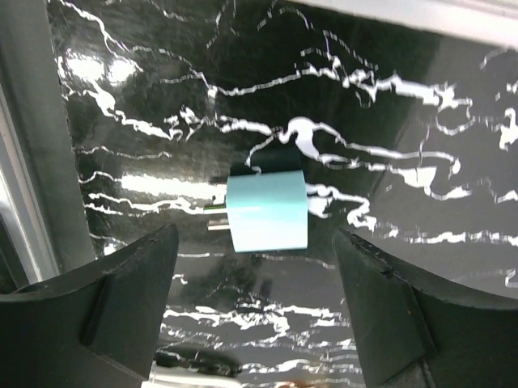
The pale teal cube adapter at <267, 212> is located 2 cm from the end effector's fingertips.
